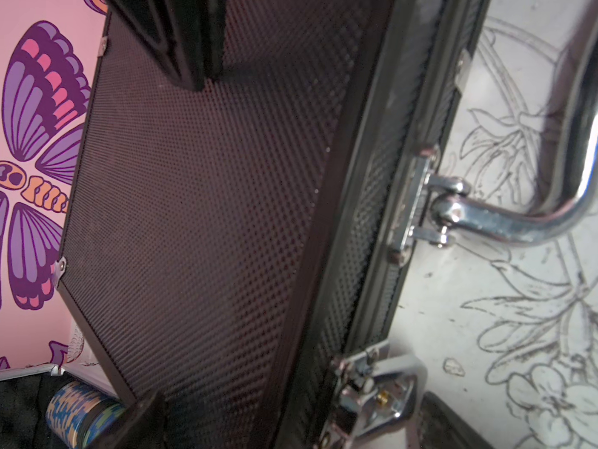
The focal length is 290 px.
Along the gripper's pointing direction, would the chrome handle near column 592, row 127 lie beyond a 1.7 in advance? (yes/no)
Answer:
no
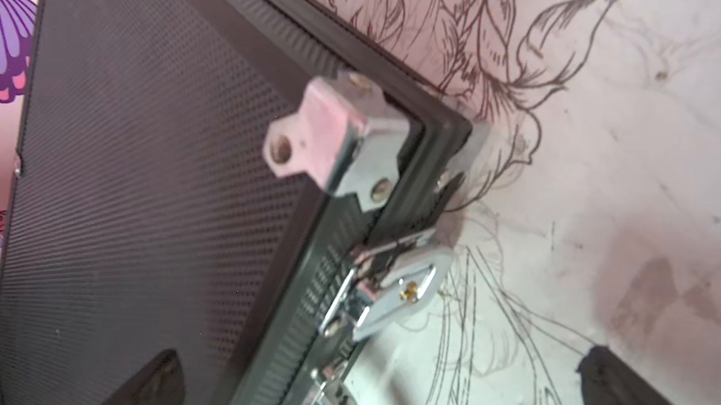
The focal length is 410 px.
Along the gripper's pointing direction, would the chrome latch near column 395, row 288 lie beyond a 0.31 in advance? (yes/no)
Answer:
yes
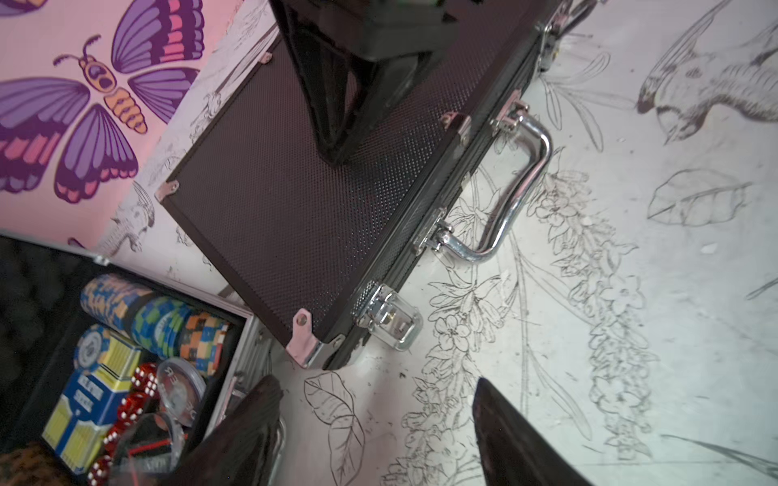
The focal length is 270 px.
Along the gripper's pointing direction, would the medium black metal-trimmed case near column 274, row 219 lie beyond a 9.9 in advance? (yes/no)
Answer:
no
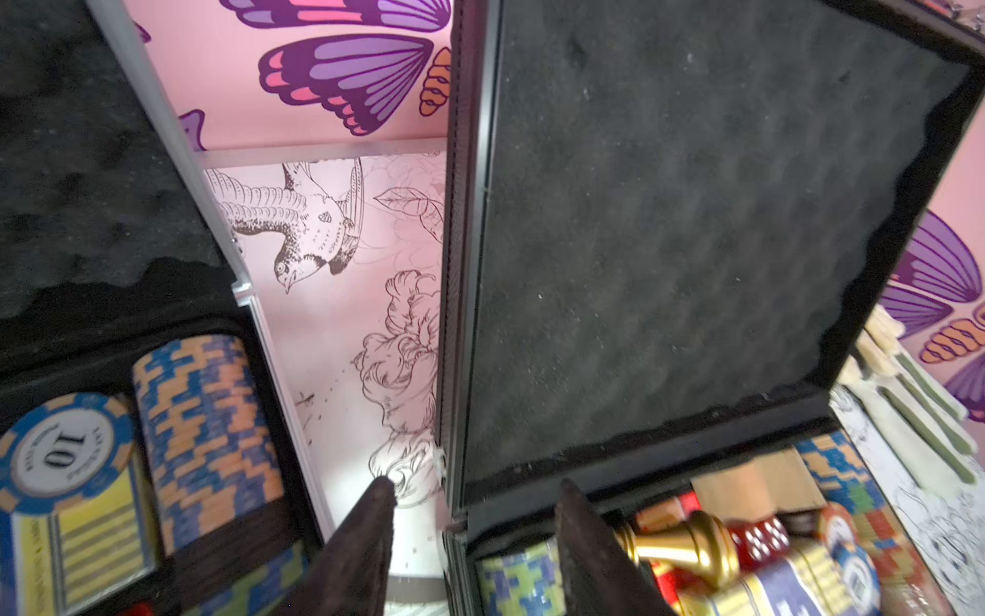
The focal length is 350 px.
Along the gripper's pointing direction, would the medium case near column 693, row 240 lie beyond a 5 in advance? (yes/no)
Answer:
no
